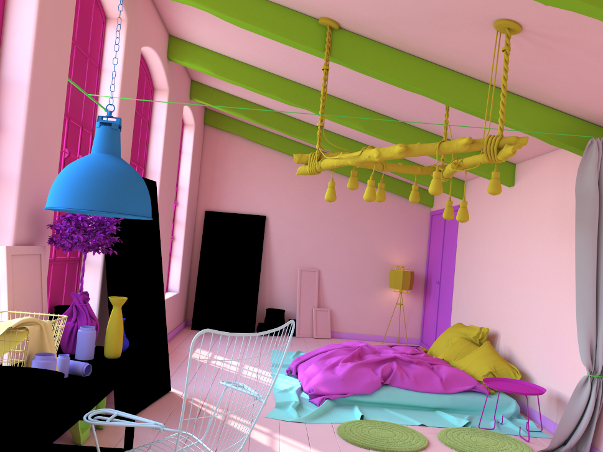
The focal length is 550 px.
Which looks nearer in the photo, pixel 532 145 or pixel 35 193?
pixel 35 193

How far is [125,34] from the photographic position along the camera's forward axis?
5.12 metres

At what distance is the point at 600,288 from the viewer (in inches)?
185

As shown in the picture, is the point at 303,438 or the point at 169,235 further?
the point at 169,235

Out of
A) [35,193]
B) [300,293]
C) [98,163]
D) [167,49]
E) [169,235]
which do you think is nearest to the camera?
[98,163]

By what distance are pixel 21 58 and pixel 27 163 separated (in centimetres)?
62

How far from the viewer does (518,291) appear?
6595 mm

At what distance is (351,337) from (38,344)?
27.1ft

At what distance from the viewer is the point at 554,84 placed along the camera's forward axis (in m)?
4.56

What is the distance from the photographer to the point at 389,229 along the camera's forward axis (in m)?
10.6

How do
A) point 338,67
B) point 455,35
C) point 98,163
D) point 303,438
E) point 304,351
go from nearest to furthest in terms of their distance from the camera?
1. point 98,163
2. point 455,35
3. point 303,438
4. point 338,67
5. point 304,351

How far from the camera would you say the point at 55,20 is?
140 inches

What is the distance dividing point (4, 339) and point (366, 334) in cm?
847

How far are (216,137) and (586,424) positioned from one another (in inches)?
310

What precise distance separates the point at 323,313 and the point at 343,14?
6663 mm

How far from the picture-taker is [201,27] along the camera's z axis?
6.20 meters

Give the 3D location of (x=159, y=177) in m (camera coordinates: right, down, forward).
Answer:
(-1.83, -0.63, 7.12)

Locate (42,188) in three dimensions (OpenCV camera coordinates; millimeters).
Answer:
(-1685, -243, 3587)

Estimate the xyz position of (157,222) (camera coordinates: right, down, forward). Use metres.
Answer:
(-1.53, -0.03, 5.86)

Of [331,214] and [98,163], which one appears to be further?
[331,214]

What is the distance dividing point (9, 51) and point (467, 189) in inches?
275

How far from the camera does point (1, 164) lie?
3271 mm

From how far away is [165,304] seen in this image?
27.0 feet
